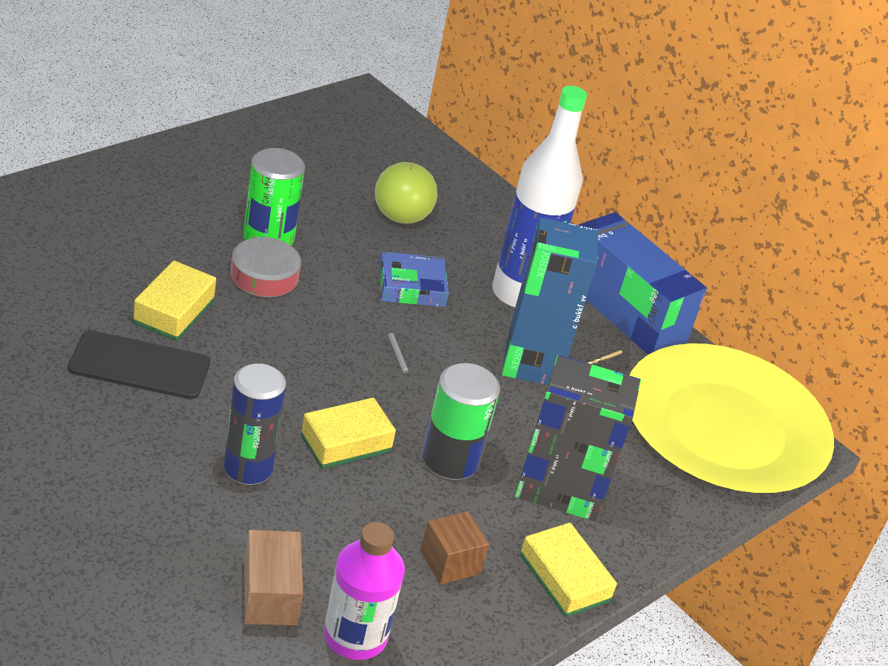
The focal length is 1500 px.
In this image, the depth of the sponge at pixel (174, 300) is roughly 1.75 m.
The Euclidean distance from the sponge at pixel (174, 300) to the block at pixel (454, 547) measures 0.47 m.
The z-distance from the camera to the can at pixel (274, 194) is 1.85 m.
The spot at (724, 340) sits 2.14 m from the camera.
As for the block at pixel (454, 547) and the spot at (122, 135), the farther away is the spot at (122, 135).
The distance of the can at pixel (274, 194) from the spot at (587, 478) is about 0.54 m.
